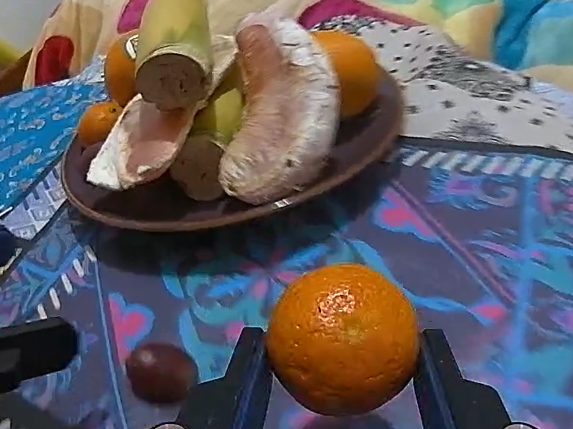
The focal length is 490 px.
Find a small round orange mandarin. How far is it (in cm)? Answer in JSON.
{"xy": [342, 339], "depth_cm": 10.4}
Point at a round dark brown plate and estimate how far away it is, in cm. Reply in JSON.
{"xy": [353, 168], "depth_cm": 20.8}
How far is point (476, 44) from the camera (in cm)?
45.5
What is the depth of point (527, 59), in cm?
45.3
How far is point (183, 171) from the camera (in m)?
0.22
